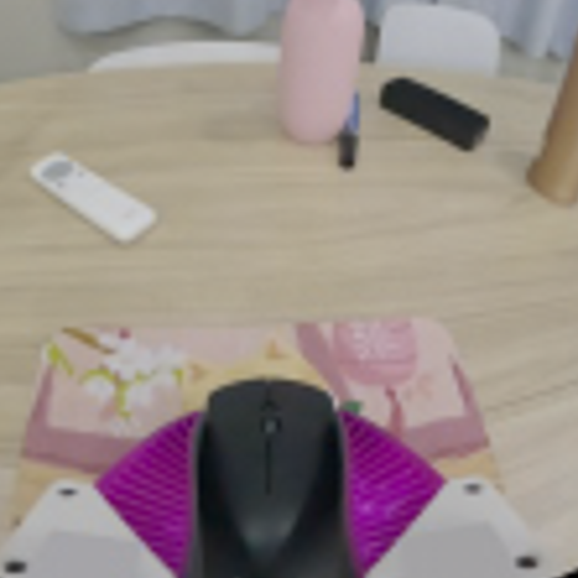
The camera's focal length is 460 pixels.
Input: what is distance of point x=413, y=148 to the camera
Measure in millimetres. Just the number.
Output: 439
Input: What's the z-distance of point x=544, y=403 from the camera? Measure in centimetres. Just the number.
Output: 25.7
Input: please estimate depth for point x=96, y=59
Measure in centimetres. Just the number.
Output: 86.3
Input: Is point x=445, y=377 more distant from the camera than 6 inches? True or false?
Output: true
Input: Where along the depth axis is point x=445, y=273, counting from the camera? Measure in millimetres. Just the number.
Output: 326
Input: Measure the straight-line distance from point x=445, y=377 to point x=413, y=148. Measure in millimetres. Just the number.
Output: 266
